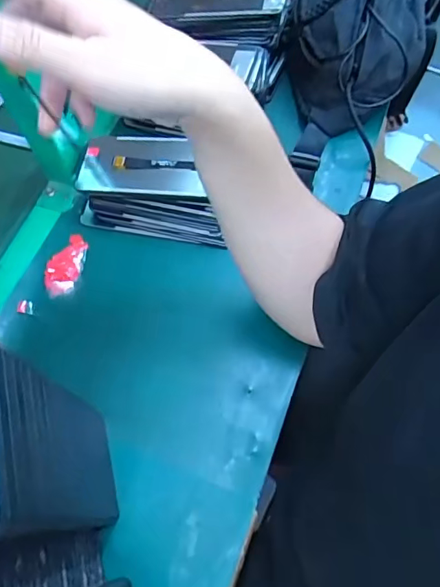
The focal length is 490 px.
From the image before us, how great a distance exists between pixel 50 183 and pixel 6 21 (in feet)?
1.139

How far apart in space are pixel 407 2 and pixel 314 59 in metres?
0.136

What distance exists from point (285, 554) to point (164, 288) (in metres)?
0.294

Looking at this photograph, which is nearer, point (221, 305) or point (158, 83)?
point (158, 83)

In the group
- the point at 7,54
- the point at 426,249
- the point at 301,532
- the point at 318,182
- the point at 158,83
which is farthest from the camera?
the point at 318,182

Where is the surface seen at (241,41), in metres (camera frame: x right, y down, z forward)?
(0.024, -0.302, 0.575)

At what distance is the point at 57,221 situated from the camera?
0.548m

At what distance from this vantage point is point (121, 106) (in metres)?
0.265

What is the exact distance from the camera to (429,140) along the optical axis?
1.586 meters

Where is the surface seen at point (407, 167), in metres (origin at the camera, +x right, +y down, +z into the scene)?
(0.577, -0.394, 1.533)

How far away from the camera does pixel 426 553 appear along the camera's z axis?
281 mm

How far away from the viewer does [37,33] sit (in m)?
0.236

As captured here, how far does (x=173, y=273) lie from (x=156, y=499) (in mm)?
229

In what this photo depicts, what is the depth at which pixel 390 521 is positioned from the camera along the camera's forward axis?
1.077ft

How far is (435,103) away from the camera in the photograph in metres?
1.628

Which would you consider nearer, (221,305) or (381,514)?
(381,514)

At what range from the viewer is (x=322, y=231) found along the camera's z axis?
1.259 feet

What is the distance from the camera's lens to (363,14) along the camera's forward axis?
1.759ft

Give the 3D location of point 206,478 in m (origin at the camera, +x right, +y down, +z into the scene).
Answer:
(-0.013, 0.165, 0.442)

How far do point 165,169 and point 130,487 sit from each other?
31.2 cm

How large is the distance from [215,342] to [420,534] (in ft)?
0.865

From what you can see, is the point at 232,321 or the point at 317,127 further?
the point at 317,127

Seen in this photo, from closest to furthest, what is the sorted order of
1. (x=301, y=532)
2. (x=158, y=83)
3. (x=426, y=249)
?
1. (x=158, y=83)
2. (x=426, y=249)
3. (x=301, y=532)
